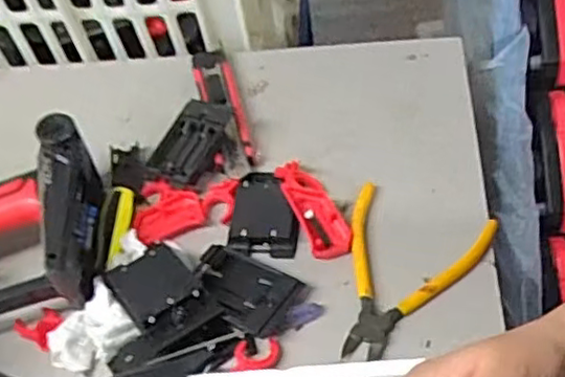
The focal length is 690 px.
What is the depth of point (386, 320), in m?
0.49
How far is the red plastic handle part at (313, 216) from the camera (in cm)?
53.3
